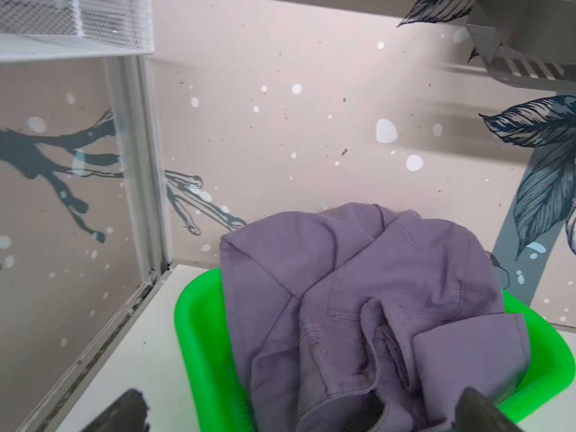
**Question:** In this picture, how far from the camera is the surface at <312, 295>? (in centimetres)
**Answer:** 39.1

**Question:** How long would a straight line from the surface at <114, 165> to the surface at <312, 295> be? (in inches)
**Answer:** 12.8

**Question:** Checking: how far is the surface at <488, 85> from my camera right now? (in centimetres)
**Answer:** 39.8

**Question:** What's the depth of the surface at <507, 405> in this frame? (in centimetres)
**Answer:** 26.1

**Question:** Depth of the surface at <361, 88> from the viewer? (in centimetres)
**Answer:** 42.1

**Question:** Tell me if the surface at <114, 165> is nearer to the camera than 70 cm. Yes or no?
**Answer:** Yes.

